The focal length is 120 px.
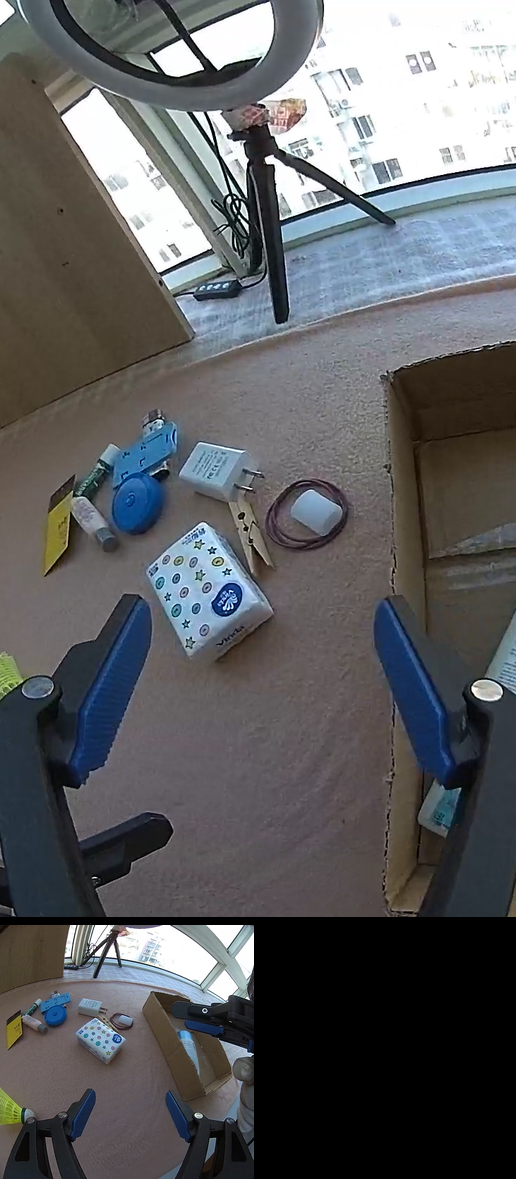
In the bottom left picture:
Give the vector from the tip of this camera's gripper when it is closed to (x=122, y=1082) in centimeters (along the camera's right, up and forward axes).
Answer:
(-1.2, -1.0, 7.2)

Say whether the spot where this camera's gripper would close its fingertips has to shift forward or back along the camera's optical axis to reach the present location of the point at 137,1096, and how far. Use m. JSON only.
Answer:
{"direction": "forward", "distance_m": 0.066}

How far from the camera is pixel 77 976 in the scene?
0.330 metres

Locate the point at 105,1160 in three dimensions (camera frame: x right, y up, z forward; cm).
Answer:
(-3.5, -16.3, 12.5)

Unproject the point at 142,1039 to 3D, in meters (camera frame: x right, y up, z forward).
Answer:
(0.034, 0.028, 0.262)

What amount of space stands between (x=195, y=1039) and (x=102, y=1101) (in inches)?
12.46

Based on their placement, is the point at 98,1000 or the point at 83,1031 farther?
the point at 98,1000

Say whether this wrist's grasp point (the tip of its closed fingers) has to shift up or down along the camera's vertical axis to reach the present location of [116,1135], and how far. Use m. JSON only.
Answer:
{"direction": "down", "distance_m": 0.086}

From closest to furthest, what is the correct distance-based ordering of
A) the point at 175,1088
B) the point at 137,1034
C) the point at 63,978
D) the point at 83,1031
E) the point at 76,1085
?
the point at 76,1085 < the point at 83,1031 < the point at 175,1088 < the point at 137,1034 < the point at 63,978

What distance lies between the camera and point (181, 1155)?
151mm

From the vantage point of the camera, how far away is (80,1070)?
189mm

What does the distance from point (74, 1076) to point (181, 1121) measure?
0.168m

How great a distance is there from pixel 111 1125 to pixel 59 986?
0.380 metres

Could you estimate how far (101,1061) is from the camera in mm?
209

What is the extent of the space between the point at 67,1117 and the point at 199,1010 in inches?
5.54

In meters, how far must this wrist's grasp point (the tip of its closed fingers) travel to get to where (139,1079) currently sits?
0.087

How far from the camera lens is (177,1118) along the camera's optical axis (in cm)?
7.7

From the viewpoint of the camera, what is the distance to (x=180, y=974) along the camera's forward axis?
62.8 centimetres

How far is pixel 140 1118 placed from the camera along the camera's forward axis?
0.579 ft

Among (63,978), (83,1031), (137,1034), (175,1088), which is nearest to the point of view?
(83,1031)

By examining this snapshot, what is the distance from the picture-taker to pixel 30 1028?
0.633ft

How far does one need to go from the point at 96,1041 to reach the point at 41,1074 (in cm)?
11.3

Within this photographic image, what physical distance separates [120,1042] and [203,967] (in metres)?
0.905

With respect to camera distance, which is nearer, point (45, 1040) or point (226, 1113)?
point (45, 1040)

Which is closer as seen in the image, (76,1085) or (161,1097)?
(76,1085)

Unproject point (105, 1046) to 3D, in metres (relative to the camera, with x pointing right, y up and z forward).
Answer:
(-0.034, 0.010, 0.193)

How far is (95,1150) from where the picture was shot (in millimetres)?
130
